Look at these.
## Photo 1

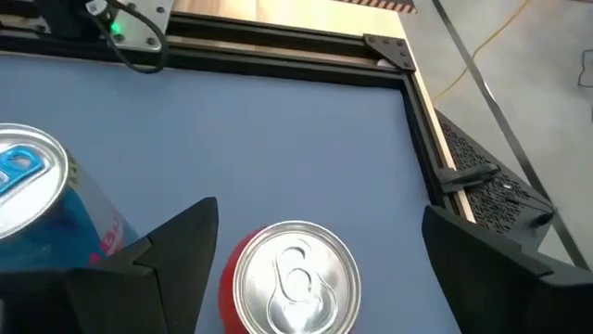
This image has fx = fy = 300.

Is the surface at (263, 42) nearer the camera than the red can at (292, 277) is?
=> No.
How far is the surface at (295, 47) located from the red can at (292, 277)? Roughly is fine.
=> 30 centimeters.
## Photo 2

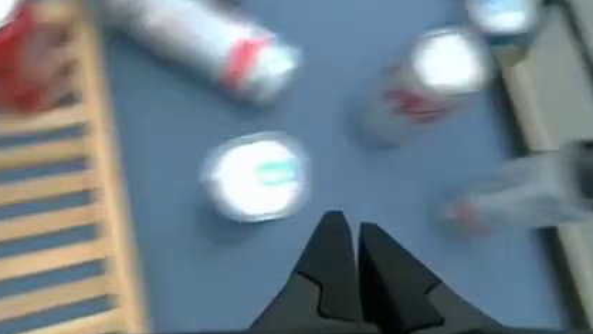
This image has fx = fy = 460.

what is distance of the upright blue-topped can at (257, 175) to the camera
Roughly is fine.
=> 25 centimeters.
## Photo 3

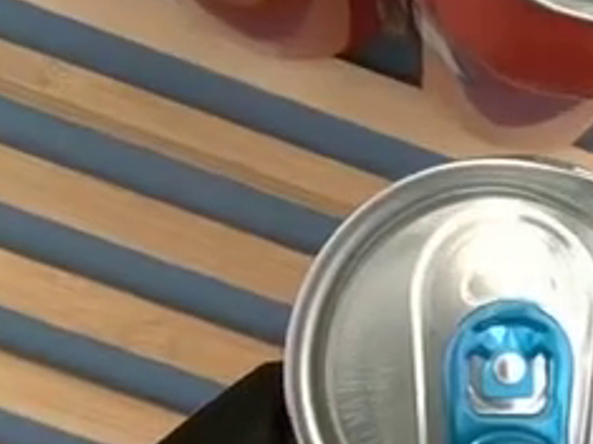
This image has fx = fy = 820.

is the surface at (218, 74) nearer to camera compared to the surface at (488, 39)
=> No.
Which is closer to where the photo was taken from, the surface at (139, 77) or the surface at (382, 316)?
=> The surface at (382, 316).
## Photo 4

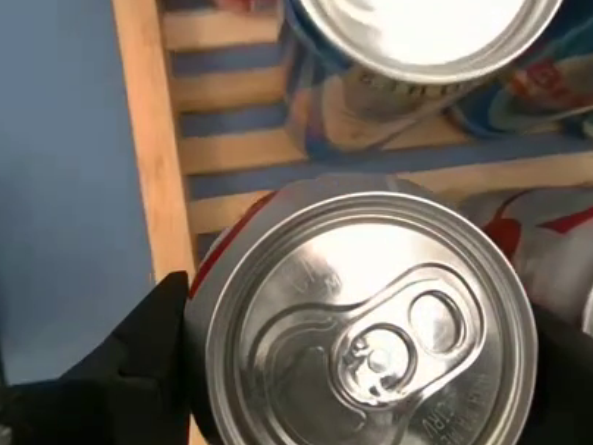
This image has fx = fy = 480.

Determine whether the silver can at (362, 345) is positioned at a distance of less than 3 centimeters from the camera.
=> No.
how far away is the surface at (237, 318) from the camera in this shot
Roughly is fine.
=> 8 centimeters.
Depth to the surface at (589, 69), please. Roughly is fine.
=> 12 centimeters.
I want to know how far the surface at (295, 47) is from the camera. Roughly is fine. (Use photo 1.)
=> 36 centimeters.
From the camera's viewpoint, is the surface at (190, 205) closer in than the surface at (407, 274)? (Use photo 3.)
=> No.
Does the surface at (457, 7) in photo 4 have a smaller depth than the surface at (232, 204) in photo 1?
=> Yes.
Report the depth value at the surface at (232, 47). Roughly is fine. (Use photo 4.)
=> 21 centimeters.
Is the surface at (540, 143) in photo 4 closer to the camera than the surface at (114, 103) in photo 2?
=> Yes.
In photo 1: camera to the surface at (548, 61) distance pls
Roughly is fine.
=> 201 centimeters.
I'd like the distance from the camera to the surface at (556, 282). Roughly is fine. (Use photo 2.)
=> 45 centimeters.
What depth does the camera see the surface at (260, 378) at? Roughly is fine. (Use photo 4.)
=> 8 centimeters.
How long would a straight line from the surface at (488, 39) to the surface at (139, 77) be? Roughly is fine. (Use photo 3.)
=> 14 centimeters.
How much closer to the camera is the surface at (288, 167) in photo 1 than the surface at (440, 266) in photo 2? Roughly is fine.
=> 13 centimeters.
